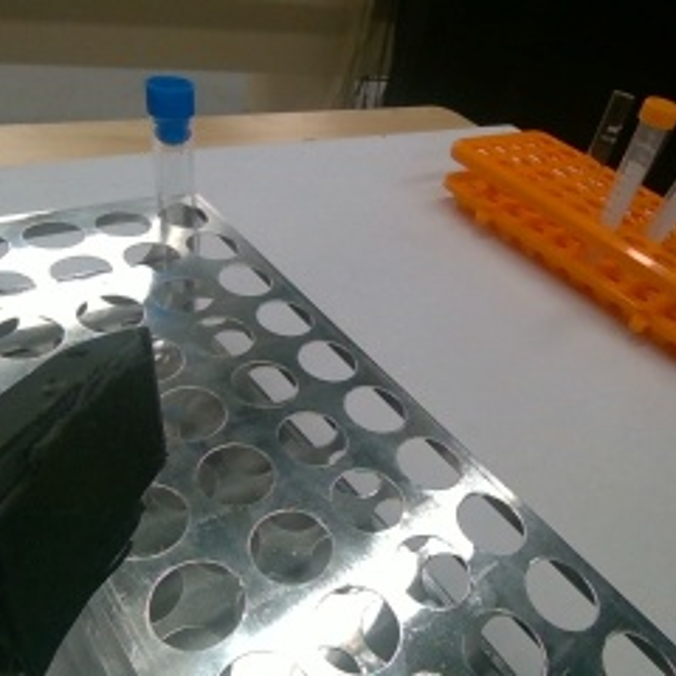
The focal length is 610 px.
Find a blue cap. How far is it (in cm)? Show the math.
Pixel: (170, 97)
Edges: (171, 77), (171, 142)
Size in pixels = 142 − 77 = 65 px
True size ≈ 2.1 cm
Distance = focal length × true size / size in pixels = 610 × 2.1 / 65 = 19.7 cm
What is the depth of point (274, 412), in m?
0.169
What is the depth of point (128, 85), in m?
1.556
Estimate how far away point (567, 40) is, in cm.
124.9
